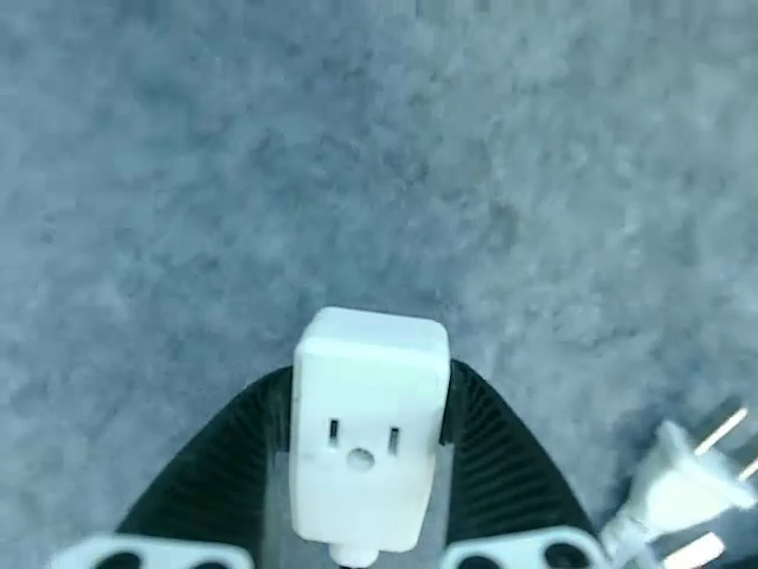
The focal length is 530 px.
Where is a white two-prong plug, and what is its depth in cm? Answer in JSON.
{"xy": [681, 480], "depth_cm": 12.5}
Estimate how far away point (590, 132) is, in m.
0.121
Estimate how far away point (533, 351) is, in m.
0.132
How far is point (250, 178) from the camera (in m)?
0.127
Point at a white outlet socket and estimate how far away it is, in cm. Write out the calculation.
Pixel: (370, 433)
Edges: (290, 429), (435, 448)
Span in pixels = √((435 − 290)² + (448 − 429)²) = 146 px
Actual span ≈ 3.1 cm
Depth = focal length × actual span / span in pixels = 530 × 3.1 / 146 = 11.3 cm
